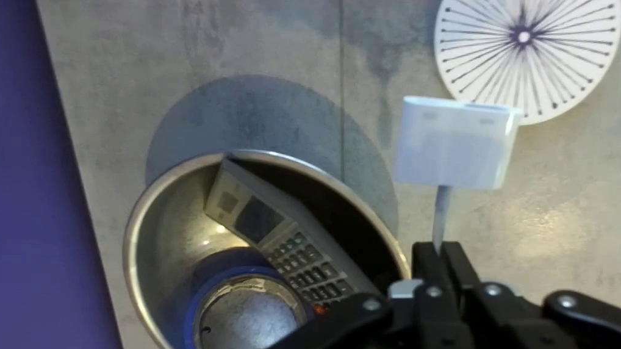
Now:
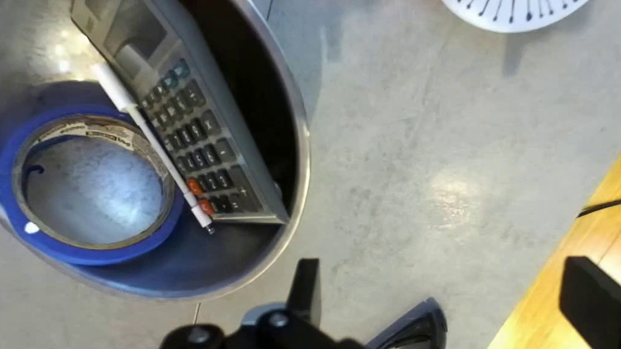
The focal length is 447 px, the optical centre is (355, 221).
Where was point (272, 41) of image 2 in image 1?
[360, 200]
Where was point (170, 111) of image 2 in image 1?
[293, 263]
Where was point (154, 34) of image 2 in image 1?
[273, 218]
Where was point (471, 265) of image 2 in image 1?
hidden
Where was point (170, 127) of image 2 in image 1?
[294, 272]
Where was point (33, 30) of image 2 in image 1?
[183, 230]
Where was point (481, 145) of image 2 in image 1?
[548, 212]
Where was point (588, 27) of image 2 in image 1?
[611, 95]
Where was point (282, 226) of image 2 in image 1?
hidden
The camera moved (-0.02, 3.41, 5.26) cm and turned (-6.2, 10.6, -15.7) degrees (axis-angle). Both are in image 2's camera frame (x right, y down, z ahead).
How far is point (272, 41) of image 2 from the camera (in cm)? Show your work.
In image 1: (360, 200)
Lens distortion: small
With the camera's turn undone = (360, 200) rotated by (6.2, -10.6, 15.7) degrees = (290, 142)
Parallax in y = 142 - 41 = 101 px
Pixels from centre = 142 - 221 = -79 px
Depth = (focal length * move down - pixels from centre * move ahead) / parallax = (447 * 3.41 - (-79) * 5.26) / 101 = (1524.27 - (-415.54)) / 101 = 1939.81 / 101 = 19.2 cm
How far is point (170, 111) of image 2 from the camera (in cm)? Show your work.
In image 1: (293, 263)
Lens distortion: small
With the camera's turn undone = (293, 263) rotated by (6.2, -10.6, 15.7) degrees = (204, 185)
Parallax in y = 185 - 111 = 74 px
Pixels from centre = 185 - 221 = -36 px
Depth = (focal length * move down - pixels from centre * move ahead) / parallax = (447 * 3.41 - (-36) * 5.26) / 74 = (1524.27 - (-189.36)) / 74 = 1713.63 / 74 = 23.2 cm
